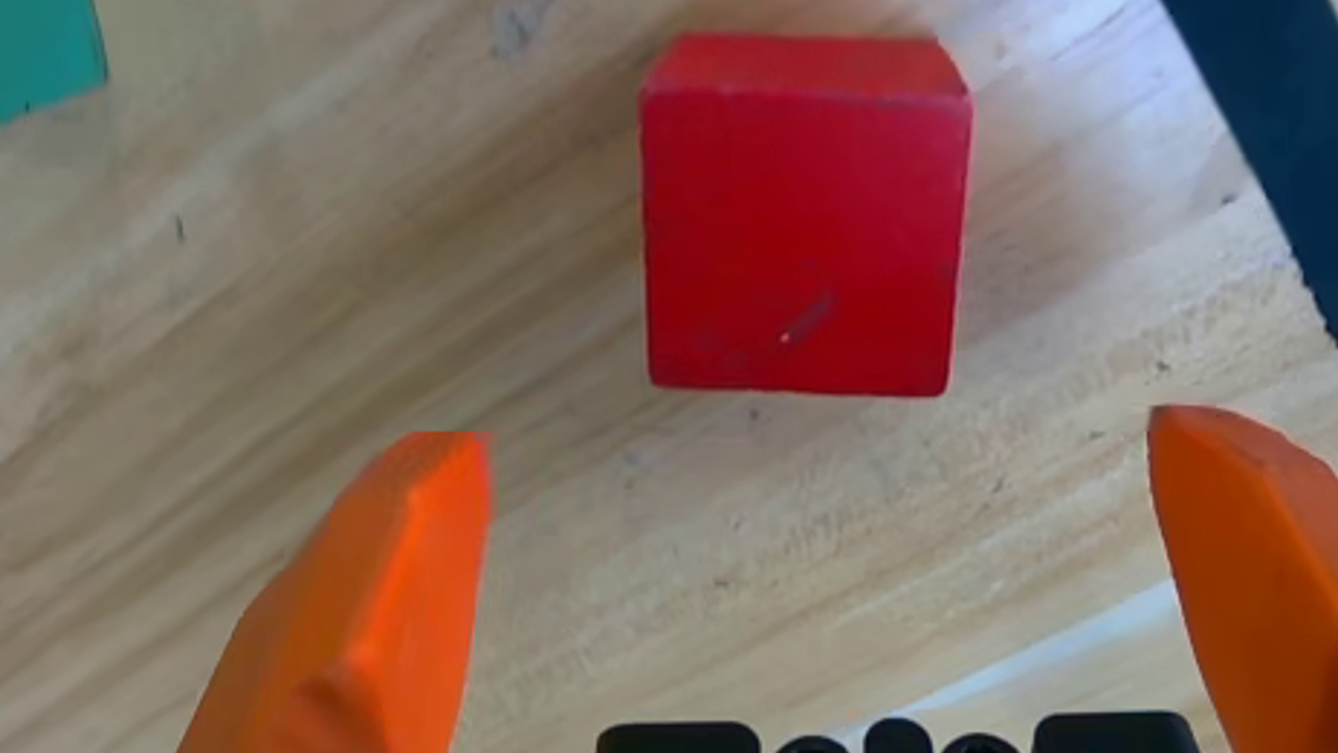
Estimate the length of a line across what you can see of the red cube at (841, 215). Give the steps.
Physical size: about 3.9 cm
Endpoints: (643, 209), (958, 220)
Apparent size = sqrt((958 - 643)^2 + (220 - 209)^2) = 315 px
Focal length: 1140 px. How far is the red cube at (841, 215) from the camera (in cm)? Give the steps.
Distance from the camera = focal length * physical size / apparent size = 1140 * 3.9 / 315 = 14.1 cm
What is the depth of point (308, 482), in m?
0.21
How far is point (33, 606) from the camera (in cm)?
23.0
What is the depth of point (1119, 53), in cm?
16.8
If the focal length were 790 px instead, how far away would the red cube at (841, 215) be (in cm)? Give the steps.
Distance from the camera = focal length * physical size / apparent size = 790 * 3.9 / 315 = 9.8 cm
